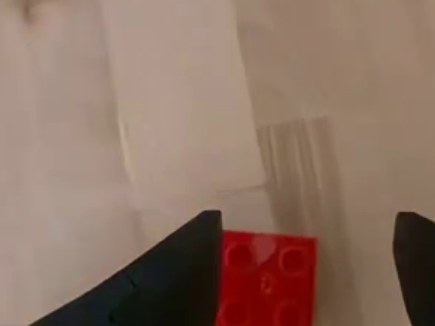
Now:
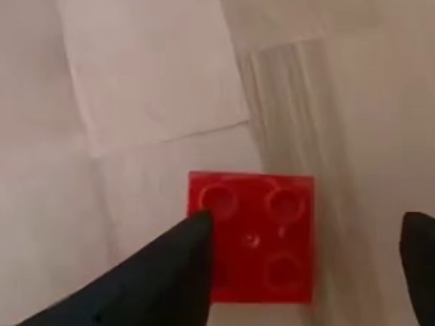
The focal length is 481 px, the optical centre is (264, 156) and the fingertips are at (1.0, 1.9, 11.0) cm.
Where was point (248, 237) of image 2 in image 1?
[262, 285]
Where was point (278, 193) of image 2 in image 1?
[288, 251]
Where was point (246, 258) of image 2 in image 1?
[260, 303]
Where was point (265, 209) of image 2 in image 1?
[277, 264]
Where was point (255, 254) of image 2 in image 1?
[267, 300]
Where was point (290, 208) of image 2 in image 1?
[297, 264]
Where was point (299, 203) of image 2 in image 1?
[304, 260]
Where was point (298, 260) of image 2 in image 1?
[301, 307]
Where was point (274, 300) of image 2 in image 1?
out of view
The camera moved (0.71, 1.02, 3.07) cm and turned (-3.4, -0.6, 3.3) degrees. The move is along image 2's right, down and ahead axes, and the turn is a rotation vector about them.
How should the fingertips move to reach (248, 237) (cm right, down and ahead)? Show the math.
Same point in image 1: (262, 285)
Lens distortion: small
Without the rotation = (262, 285) rotated by (3.4, 0.6, -3.3) degrees = (274, 255)
Parallax in x = 274 - 248 = 26 px
Pixels from centre = 274 - 264 = 10 px
Depth = (focal length * move right - pixels from centre * move ahead) / parallax = (481 * 0.71 - 10 * 3.07) / 26 = (341.51 - 30.7) / 26 = 310.81 / 26 = 12.0 cm
Right of the camera = (x - centre x) * depth / focal length = (248 - 264) * 12.0 / 481 = -0.4 cm
Down from the camera = (y - centre y) * depth / focal length = (237 - 156) * 12.0 / 481 = 2.0 cm
From the fingertips = (right, down, depth) - fingertips = (-0.4, 2.0, 12.0) - (1.0, 1.9, 11.0) = (-1.4, 0.1, 1.0) cm
Is that point where the fingertips would close? maybe
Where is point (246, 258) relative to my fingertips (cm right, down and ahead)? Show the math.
Same point in image 1: (260, 303)
Lens distortion: small
Without the rotation = (260, 303) rotated by (3.4, 0.6, -3.3) degrees = (273, 272)
Parallax in x = 273 - 246 = 27 px
Pixels from centre = 273 - 264 = 9 px
Depth = (focal length * move right - pixels from centre * move ahead) / parallax = (481 * 0.71 - 9 * 3.07) / 27 = (341.51 - 27.63) / 27 = 313.88 / 27 = 11.6 cm
Right of the camera = (x - centre x) * depth / focal length = (246 - 264) * 11.6 / 481 = -0.4 cm
Down from the camera = (y - centre y) * depth / focal length = (258 - 156) * 11.6 / 481 = 2.5 cm
From the fingertips = (right, down, depth) - fingertips = (-0.4, 2.5, 11.6) - (1.0, 1.9, 11.0) = (-1.4, 0.6, 0.6) cm
Is that point where the fingertips would close? yes
